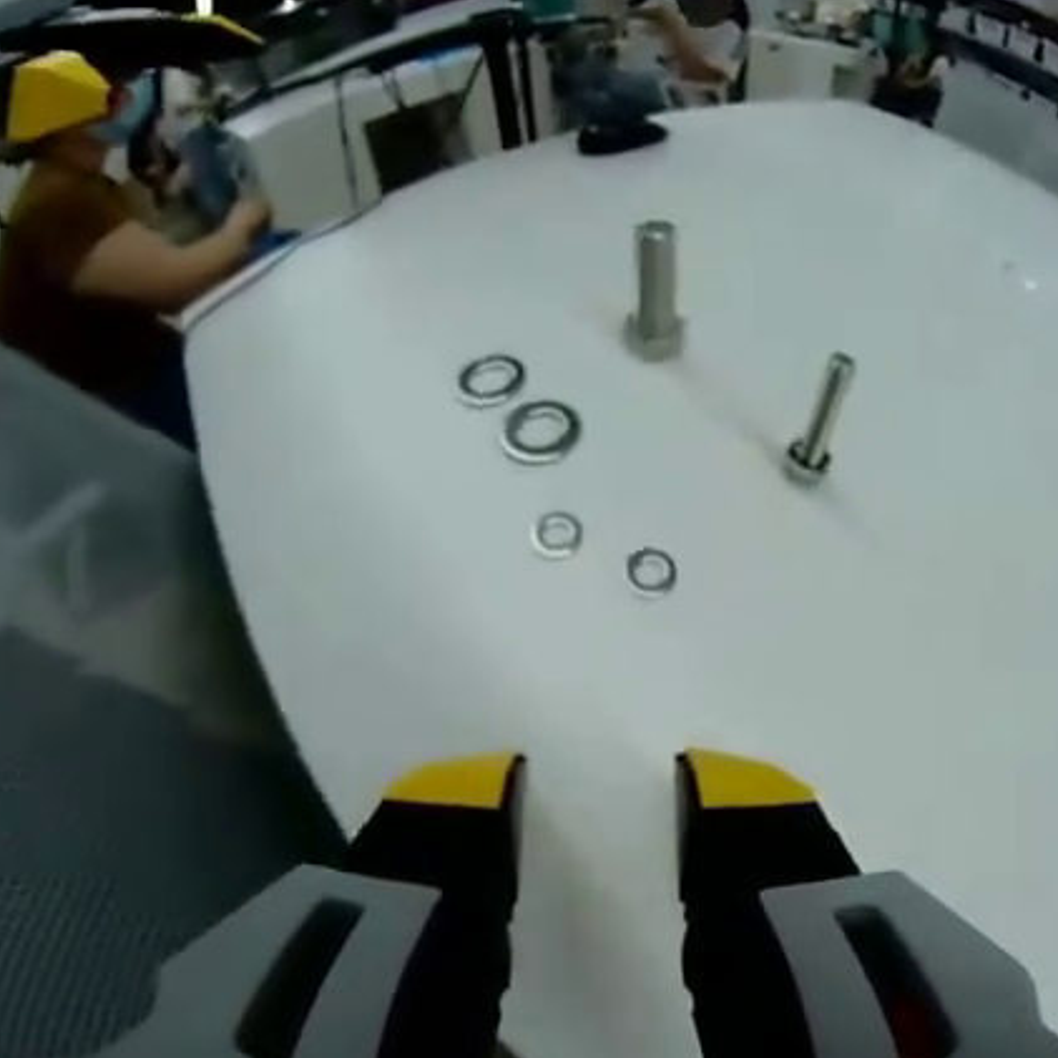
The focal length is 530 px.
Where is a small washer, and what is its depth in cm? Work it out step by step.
Location: (488, 383)
Endpoints: (458, 386), (522, 375)
Span in the image = √((522 − 458)² + (386 − 375)²) = 65 px
Actual span ≈ 3.3 cm
Distance from the camera = focal length × actual span ÷ span in the image = 530 × 3.3 ÷ 65 = 26.9 cm
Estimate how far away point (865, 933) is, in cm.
4.6
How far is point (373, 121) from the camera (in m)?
1.52
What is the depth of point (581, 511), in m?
0.21
